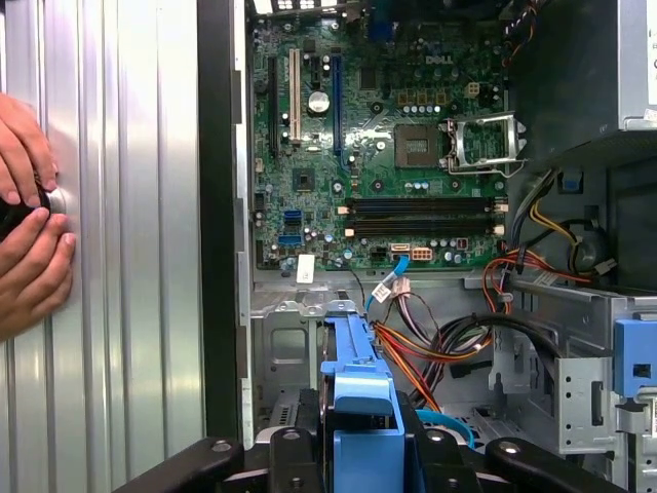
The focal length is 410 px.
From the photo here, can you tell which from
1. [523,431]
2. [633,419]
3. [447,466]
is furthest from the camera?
[523,431]

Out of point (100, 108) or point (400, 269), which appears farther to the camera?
point (100, 108)

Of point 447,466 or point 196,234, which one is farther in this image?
point 196,234

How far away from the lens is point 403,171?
1.284 feet

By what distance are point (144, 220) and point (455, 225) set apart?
1.012 ft

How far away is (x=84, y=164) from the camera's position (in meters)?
0.41

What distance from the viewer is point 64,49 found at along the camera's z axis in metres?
0.41

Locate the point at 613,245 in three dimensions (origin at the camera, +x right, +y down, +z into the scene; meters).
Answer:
(0.279, -0.006, 0.393)

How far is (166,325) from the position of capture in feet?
1.35

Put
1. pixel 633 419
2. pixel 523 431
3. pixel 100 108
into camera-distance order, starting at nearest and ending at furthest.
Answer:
1. pixel 633 419
2. pixel 523 431
3. pixel 100 108

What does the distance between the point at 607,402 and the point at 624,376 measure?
0.069 ft

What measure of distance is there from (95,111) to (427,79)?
0.33 m

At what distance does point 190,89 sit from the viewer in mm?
407

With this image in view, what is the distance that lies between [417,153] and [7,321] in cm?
42.3

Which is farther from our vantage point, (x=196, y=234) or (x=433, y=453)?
(x=196, y=234)

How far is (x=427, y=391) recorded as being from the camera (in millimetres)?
336

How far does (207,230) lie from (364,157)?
0.664 feet

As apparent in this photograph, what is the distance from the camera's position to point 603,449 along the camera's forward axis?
0.25m

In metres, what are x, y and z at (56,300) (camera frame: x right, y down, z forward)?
(-0.266, 0.048, 0.393)

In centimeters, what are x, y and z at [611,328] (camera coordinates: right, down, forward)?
(17.6, 4.8, 25.1)

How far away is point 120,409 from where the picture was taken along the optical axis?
1.352 feet

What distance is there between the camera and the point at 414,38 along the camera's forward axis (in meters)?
0.39

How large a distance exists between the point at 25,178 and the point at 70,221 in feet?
0.19
